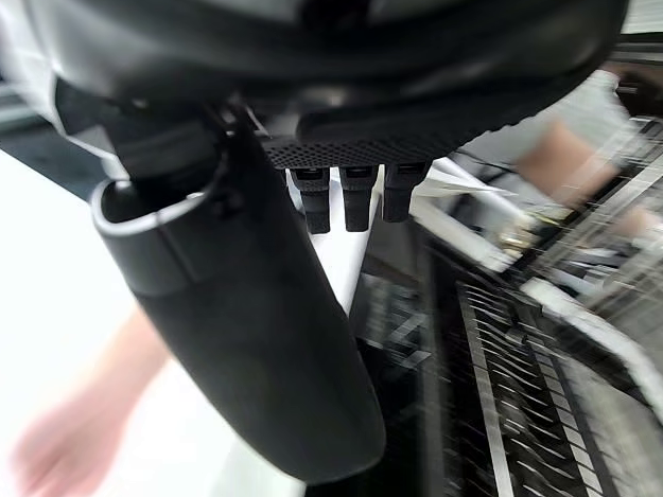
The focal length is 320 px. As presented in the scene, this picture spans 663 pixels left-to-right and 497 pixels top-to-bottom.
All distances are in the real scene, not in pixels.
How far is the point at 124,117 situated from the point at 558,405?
0.491 meters

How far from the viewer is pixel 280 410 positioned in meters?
0.067

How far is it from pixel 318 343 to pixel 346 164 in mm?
46

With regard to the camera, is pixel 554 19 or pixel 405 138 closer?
pixel 554 19

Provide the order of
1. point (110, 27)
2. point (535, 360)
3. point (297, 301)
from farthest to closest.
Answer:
point (535, 360)
point (297, 301)
point (110, 27)

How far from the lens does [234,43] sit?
0.041 m

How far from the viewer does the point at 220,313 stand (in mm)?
56

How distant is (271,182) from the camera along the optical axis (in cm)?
5.6

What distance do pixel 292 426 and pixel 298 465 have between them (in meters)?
0.014

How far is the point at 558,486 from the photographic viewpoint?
0.283 m

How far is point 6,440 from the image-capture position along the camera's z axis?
0.139 metres

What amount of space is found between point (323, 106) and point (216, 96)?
0.051ft

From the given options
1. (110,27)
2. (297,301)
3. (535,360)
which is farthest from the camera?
(535,360)

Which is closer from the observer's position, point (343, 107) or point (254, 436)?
point (343, 107)

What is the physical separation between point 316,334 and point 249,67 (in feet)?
0.154

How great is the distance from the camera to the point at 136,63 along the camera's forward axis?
0.043m

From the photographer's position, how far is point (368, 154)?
7.5 cm

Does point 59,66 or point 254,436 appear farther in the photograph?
point 254,436

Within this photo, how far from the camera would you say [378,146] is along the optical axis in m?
0.071

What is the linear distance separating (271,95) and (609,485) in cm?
47.4

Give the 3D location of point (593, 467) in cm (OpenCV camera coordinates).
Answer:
(27.5, 23.0, 31.9)

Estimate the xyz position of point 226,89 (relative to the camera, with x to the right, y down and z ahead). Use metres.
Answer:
(-0.015, -0.023, 0.046)

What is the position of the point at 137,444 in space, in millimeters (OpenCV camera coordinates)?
(-89, 90, 146)
